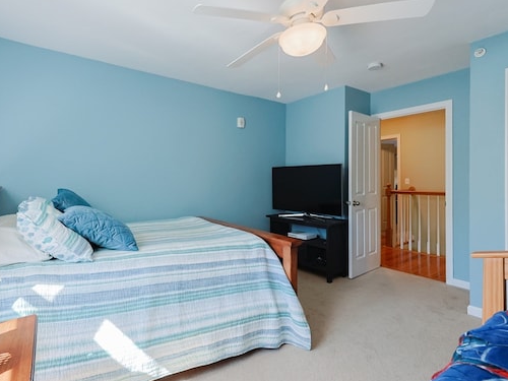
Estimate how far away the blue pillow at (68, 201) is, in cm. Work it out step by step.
Endpoints: (59, 188), (88, 206)
Actual span ≈ 28.3 cm
Span in the image = sqrt((88 - 59)^2 + (206 - 188)^2) = 34 px
Focal length ≈ 270 px
Depth = focal length * actual span / span in the image = 270 * 28.3 / 34 = 224.7 cm
